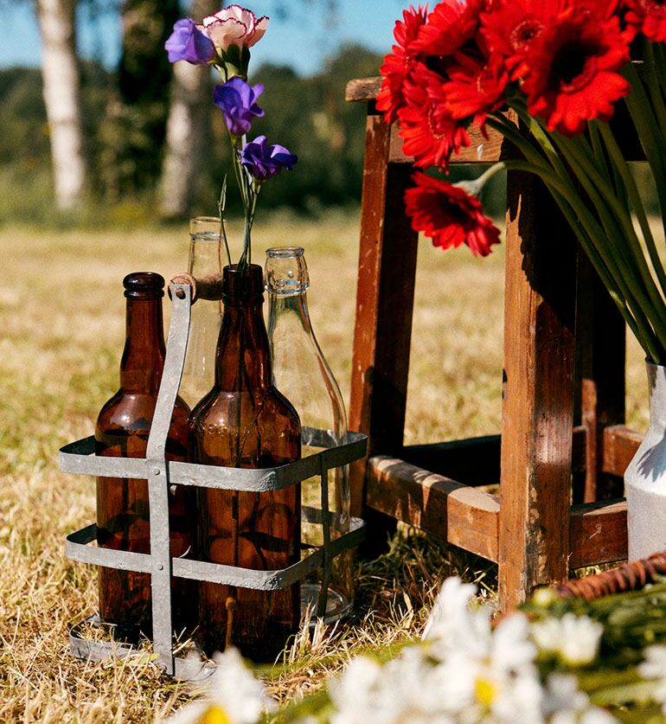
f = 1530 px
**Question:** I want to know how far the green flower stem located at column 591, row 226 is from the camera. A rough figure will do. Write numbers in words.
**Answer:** forty inches

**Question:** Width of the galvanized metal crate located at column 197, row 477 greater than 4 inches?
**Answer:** yes

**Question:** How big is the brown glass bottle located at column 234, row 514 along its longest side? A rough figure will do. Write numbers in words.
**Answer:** eleven inches

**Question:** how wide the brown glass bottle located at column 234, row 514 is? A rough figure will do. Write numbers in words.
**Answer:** three inches

